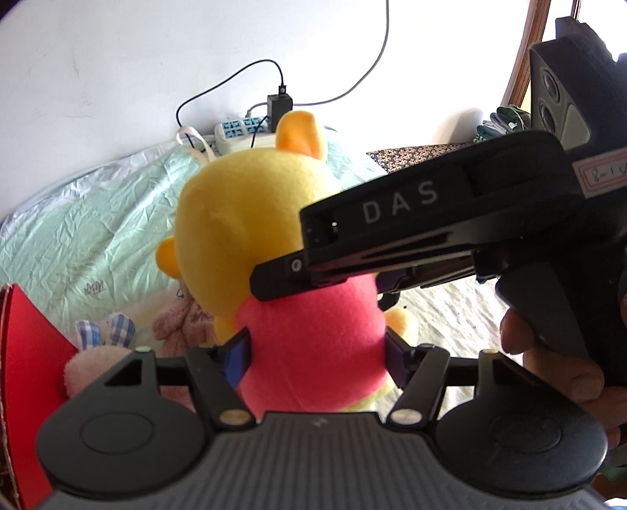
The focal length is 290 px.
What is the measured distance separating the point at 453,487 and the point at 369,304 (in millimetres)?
93

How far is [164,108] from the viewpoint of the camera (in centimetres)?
42.6

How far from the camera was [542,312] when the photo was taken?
0.081 metres

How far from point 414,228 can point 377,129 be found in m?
0.758

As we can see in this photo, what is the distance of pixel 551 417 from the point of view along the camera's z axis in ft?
0.156

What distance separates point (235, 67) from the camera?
0.444 meters

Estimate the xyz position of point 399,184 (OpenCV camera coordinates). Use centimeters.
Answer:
(1.9, -1.9, 7.1)

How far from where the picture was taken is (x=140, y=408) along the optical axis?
0.179ft

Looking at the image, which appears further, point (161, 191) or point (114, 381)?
point (161, 191)

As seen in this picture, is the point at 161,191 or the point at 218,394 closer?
the point at 218,394

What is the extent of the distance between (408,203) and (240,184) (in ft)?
0.327

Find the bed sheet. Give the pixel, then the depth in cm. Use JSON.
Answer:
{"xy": [78, 220], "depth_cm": 33.1}

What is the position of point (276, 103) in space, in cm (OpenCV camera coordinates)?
(-7.6, -25.6, 42.0)

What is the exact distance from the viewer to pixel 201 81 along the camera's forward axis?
42.9cm

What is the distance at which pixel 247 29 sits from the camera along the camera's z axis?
15.53 inches

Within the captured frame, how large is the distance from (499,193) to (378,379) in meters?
0.096

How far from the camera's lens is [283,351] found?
0.119m

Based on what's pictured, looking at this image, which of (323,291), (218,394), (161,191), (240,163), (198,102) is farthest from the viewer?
(198,102)
